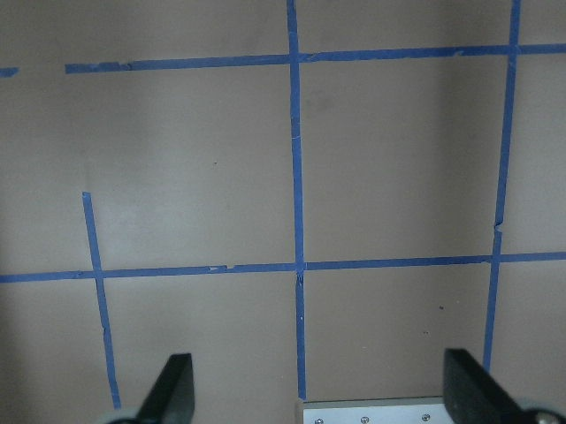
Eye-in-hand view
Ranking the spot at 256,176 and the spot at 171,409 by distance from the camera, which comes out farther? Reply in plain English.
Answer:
Measured from the camera, the farther of the spot at 256,176 and the spot at 171,409 is the spot at 256,176.
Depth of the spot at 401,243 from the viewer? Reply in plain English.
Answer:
Seen from the camera, the spot at 401,243 lies at a depth of 494 millimetres.
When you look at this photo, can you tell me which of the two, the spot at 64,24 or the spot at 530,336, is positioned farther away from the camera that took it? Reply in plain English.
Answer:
Of the spot at 64,24 and the spot at 530,336, the one with the larger depth is the spot at 530,336.
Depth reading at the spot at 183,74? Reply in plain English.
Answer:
The camera is separated from the spot at 183,74 by 450 millimetres.
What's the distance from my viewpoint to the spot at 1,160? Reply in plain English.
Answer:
The camera is separated from the spot at 1,160 by 470 millimetres.
